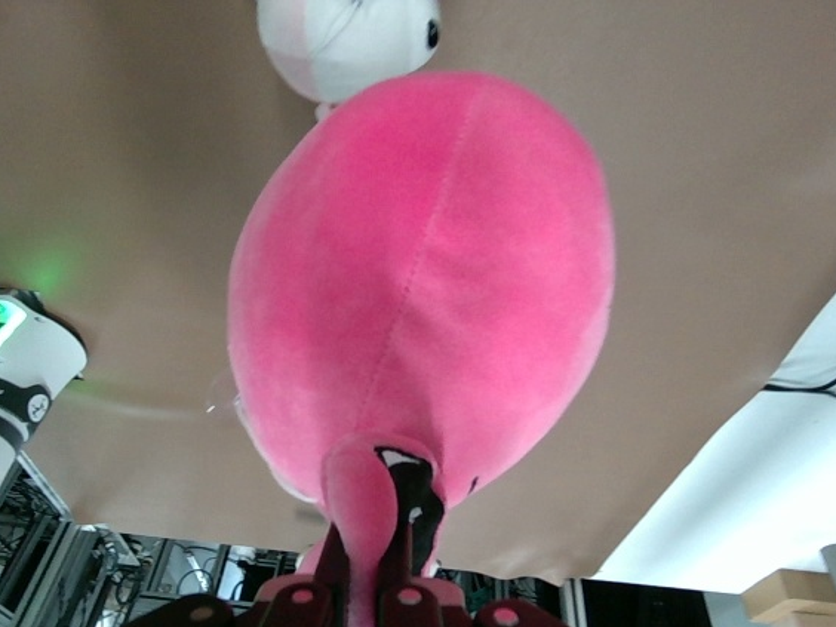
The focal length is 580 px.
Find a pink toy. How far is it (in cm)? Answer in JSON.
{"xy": [423, 266], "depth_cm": 16.5}
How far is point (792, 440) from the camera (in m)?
0.879
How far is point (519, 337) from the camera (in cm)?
17.2
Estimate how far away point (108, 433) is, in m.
1.007
